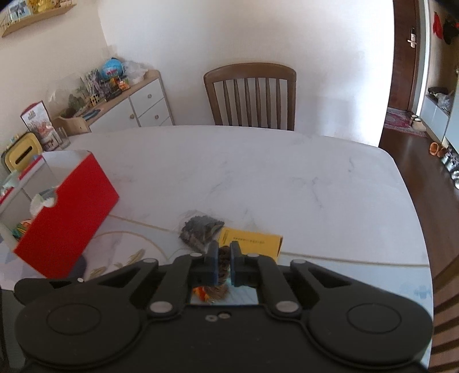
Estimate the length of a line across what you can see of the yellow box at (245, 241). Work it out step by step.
Actual size ≈ 7.0 cm
Endpoints: (219, 236), (280, 248)
Size in the image = √((280 − 219)² + (248 − 236)²) = 62 px
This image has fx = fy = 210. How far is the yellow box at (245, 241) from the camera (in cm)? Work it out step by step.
Distance from the camera = focal length × actual size ÷ size in the image = 210 × 7.0 ÷ 62 = 23.7 cm
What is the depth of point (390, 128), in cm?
167.7
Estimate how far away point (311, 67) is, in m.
0.843
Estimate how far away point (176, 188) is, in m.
0.363
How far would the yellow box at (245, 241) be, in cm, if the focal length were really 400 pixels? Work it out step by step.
Distance from the camera = focal length × actual size ÷ size in the image = 400 × 7.0 ÷ 62 = 45.2 cm
